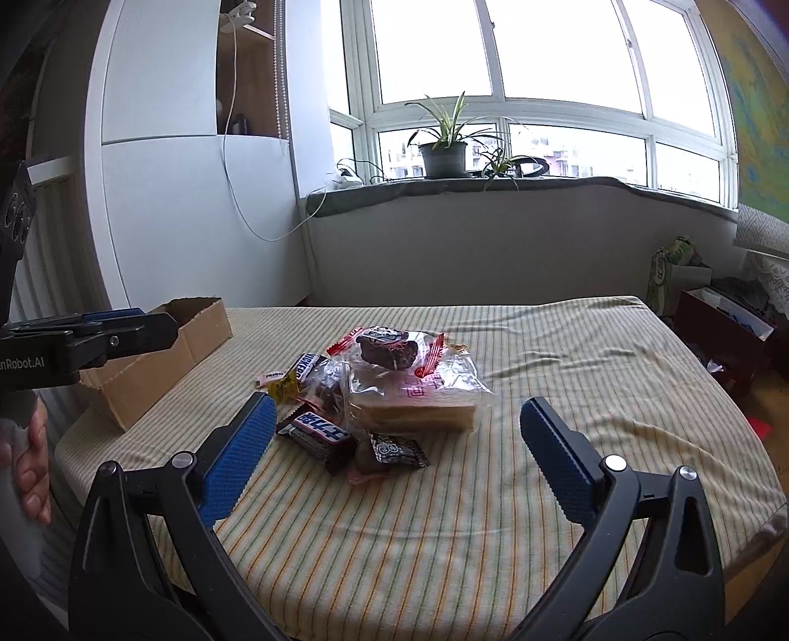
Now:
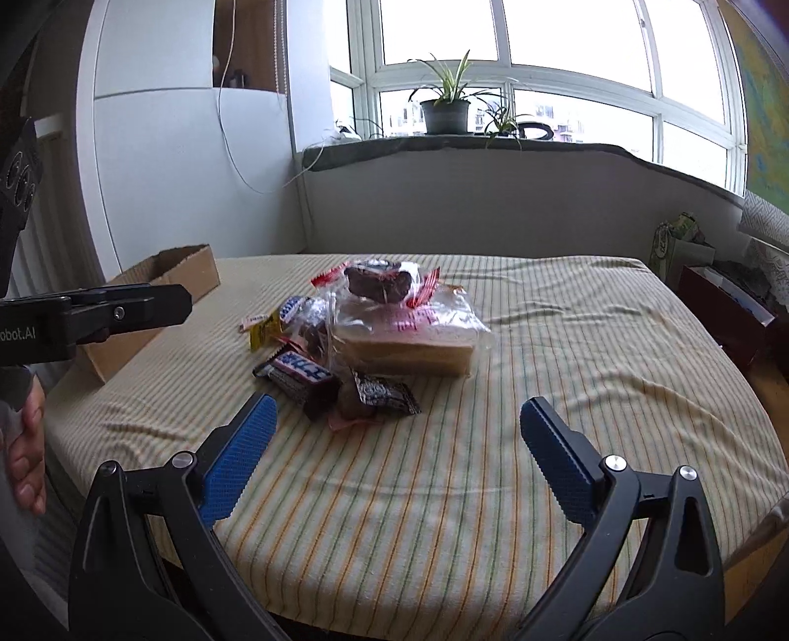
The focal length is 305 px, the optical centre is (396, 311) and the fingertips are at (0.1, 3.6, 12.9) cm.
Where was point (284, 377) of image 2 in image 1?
[305, 436]
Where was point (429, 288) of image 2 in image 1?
[435, 355]
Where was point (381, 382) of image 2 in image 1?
[393, 441]
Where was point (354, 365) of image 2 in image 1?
[369, 427]
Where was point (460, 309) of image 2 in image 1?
[463, 371]
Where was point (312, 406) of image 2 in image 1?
[333, 463]
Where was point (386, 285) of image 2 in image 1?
[395, 355]
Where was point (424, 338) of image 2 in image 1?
[431, 400]
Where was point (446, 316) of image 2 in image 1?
[450, 377]
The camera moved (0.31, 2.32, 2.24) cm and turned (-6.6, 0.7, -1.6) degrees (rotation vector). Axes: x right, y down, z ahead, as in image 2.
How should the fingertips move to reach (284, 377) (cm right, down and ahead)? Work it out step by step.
In image 1: (305, 436)
Lens distortion: too large to triangulate
Estimated depth ~ 19.9 cm
Right of the camera ~ -7.8 cm
Down from the camera ~ 4.6 cm
Offset = (right, down, depth) - fingertips = (-7.8, 4.6, 19.9) - (0.1, 3.6, 12.9) = (-7.9, 1.0, 7.0) cm
Between the fingers? no
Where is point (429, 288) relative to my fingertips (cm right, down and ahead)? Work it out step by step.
In image 1: (435, 355)
Lens distortion: small
Without the rotation = (435, 355) rotated by (6.6, -0.7, 1.6) degrees = (430, 321)
Parallax in y = 321 - 288 = 33 px
Pixels from centre = 321 - 311 = 10 px
Depth = (focal length * move down - pixels from centre * move ahead) / parallax = (305 * 2.32 - 10 * 2.24) / 33 = (707.6 - 22.4) / 33 = 685.2 / 33 = 20.8 cm
Right of the camera = (x - centre x) * depth / focal length = (429 - 396) * 20.8 / 305 = 2.3 cm
Down from the camera = (y - centre y) * depth / focal length = (288 - 311) * 20.8 / 305 = -1.6 cm
Offset = (right, down, depth) - fingertips = (2.3, -1.6, 20.8) - (0.1, 3.6, 12.9) = (2.2, -5.2, 7.9) cm
Between the fingers? no
